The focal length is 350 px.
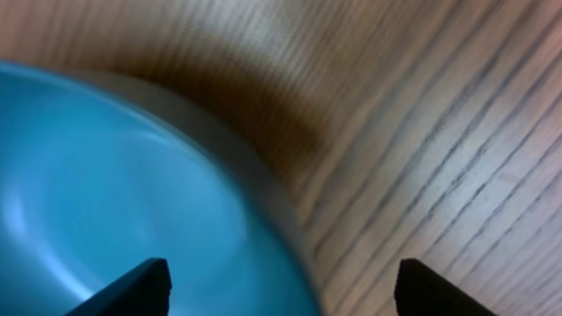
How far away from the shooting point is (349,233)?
15.2 centimetres

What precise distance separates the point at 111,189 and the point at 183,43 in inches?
2.87

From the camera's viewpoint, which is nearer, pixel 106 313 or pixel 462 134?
pixel 106 313

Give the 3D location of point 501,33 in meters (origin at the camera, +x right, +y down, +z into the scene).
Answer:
(0.074, -0.042, 0.117)

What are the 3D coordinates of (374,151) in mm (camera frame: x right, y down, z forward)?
(37, -3, 137)

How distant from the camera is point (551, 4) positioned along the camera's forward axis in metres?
0.112

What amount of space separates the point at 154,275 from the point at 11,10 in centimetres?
11.8

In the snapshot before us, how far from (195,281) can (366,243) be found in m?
0.084

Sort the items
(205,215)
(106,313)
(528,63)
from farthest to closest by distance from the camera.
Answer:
(205,215), (528,63), (106,313)

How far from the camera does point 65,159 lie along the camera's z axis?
149 mm

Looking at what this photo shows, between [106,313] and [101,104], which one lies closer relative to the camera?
[106,313]

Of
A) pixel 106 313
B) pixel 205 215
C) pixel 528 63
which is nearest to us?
pixel 106 313

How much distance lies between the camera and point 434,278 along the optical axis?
3.11 inches

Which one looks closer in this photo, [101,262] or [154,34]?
[154,34]

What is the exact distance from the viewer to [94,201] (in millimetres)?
156

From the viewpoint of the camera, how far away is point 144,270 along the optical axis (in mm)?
85

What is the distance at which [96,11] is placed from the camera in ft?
0.414

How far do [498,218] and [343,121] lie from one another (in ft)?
0.249

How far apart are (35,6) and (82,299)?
0.135 meters

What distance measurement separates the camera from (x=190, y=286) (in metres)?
0.171

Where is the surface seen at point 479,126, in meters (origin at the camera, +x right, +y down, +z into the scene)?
(0.074, -0.012, 0.129)

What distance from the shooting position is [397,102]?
129 millimetres
